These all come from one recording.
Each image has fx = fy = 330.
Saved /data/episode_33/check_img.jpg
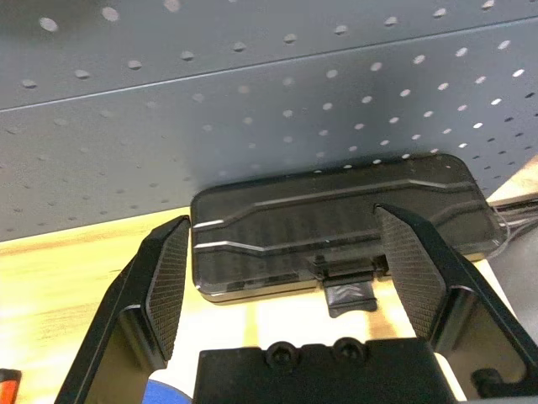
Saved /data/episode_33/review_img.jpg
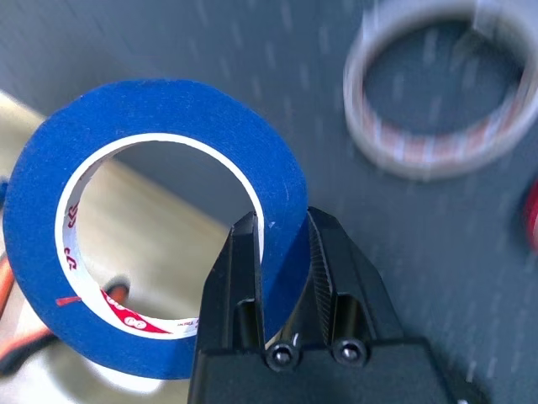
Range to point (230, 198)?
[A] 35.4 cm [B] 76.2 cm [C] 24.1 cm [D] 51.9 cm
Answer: [A] 35.4 cm
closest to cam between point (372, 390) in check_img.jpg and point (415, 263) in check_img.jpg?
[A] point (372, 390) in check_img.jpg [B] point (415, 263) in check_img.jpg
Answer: [A] point (372, 390) in check_img.jpg
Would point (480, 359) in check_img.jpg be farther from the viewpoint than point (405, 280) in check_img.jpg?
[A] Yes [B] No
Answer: [B] No
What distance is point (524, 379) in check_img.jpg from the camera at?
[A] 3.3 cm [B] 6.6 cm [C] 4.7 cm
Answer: [B] 6.6 cm
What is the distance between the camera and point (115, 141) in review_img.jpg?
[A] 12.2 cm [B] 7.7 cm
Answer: [A] 12.2 cm
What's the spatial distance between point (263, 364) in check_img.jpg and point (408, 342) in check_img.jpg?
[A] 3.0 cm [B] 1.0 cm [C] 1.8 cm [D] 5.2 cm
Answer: [A] 3.0 cm
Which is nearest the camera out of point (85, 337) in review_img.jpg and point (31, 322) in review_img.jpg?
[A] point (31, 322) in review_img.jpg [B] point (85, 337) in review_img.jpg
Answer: [B] point (85, 337) in review_img.jpg
